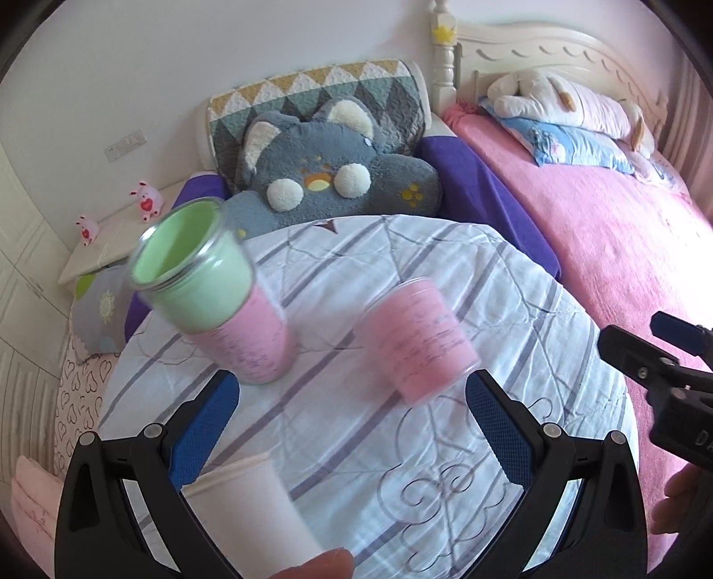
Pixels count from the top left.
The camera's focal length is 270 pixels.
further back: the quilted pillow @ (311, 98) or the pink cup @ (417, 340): The quilted pillow.
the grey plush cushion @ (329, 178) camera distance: 0.670 meters.
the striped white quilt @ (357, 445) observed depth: 0.172 meters.
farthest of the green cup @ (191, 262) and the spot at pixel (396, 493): The spot at pixel (396, 493).
